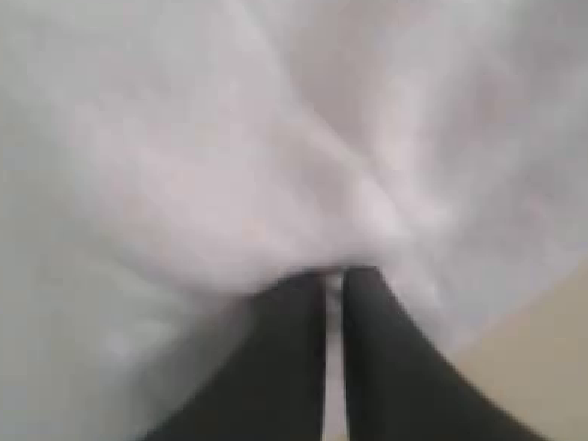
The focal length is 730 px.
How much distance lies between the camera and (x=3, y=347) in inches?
5.84

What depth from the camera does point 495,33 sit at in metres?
0.137

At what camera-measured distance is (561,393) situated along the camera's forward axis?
170 mm

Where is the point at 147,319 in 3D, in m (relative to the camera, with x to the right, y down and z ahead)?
(-0.029, 0.019, 0.149)

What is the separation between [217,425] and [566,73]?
100mm

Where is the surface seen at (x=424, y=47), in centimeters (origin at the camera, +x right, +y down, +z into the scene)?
(2.4, -3.3, 13.5)

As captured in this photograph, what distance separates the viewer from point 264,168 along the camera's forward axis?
14.2 centimetres

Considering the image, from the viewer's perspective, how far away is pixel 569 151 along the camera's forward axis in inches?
5.86

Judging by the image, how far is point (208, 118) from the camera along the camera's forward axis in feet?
0.455

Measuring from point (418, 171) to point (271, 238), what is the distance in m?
0.032

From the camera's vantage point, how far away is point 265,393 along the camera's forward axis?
0.089 m

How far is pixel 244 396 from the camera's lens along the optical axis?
8.8 centimetres

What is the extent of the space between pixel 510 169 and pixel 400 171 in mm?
24

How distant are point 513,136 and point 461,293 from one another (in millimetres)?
36

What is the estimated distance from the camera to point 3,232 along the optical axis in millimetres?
142

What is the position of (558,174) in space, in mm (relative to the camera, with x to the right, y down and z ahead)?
(55, -10, 151)

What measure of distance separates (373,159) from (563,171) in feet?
0.136

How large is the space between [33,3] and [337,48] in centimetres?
5.4
